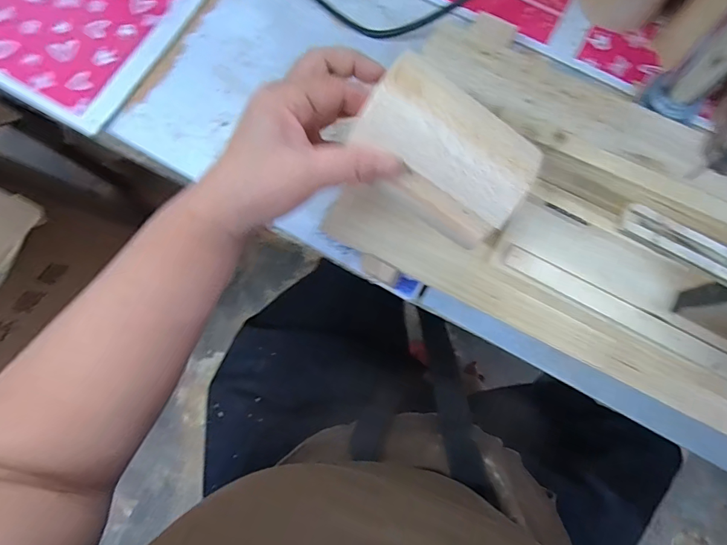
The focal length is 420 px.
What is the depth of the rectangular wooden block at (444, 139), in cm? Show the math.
Endpoints: (369, 95), (514, 208)
Real size ≈ 11.1 cm
Size in the image = √((514 - 369)² + (208 - 95)²) = 184 px
Distance from the camera = focal length × real size / size in the image = 420 × 11.1 / 184 = 25.3 cm
